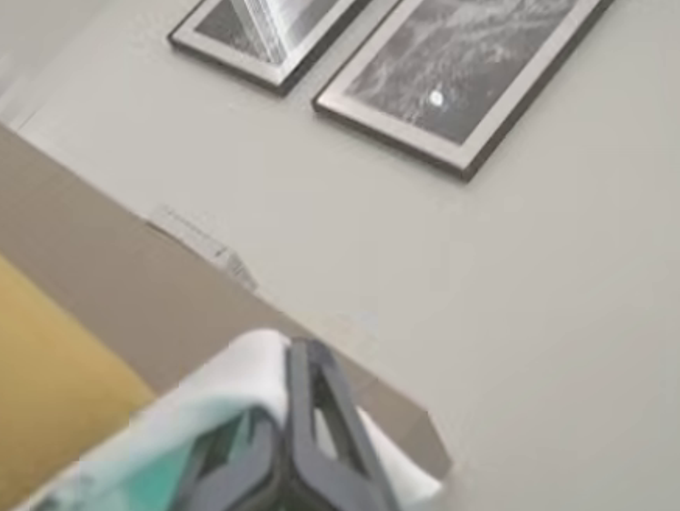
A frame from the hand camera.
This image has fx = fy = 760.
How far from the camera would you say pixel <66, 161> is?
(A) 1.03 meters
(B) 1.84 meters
(B) 1.84 meters
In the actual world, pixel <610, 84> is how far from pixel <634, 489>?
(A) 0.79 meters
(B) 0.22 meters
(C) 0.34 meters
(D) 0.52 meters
(A) 0.79 meters
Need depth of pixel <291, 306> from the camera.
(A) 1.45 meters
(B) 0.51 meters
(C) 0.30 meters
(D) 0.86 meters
(A) 1.45 meters
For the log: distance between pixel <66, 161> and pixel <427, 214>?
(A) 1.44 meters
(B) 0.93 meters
(B) 0.93 meters
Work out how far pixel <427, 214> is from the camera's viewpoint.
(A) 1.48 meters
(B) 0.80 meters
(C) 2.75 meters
(A) 1.48 meters
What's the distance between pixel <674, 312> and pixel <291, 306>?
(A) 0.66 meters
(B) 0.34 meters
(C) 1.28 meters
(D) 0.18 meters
(A) 0.66 meters
